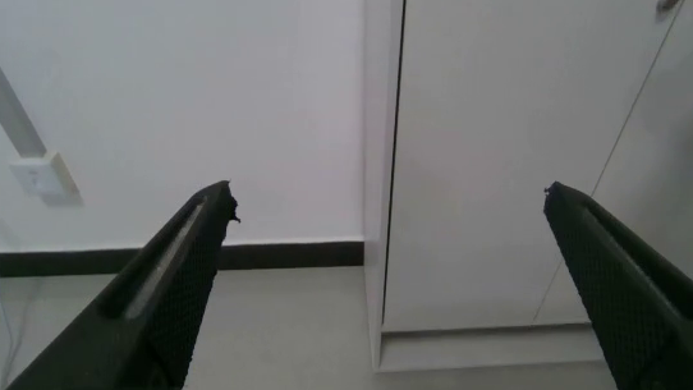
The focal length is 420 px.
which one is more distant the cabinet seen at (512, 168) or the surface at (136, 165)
The surface at (136, 165).
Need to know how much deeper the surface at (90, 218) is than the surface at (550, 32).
~38.0 centimeters.
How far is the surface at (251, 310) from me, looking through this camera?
~72.8 centimeters.
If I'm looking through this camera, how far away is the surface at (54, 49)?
~55.7 centimeters.
